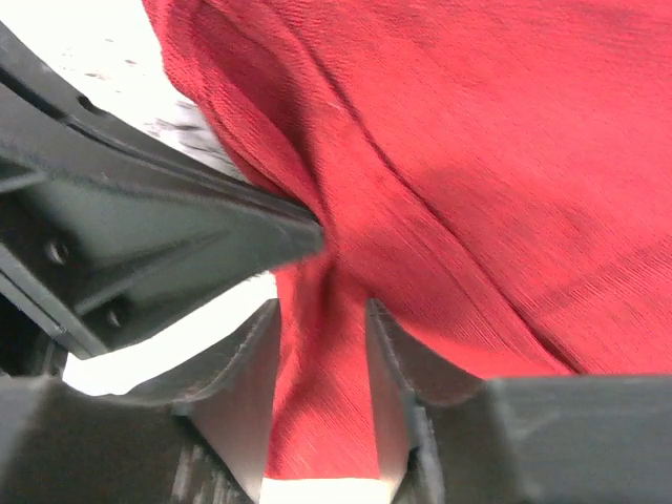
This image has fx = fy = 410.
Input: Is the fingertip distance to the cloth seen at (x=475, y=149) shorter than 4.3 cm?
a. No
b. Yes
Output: a
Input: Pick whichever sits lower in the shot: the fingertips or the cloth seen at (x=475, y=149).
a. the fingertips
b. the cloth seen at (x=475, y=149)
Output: a
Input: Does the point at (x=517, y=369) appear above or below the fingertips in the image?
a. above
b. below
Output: b
